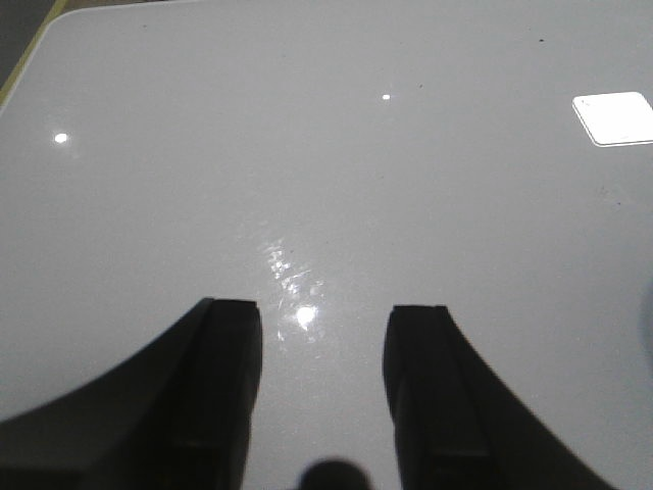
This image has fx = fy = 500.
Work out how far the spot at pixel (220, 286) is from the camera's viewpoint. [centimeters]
39.7 centimeters.
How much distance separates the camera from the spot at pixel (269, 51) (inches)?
24.3 inches.
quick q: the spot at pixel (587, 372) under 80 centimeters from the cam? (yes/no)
Yes.
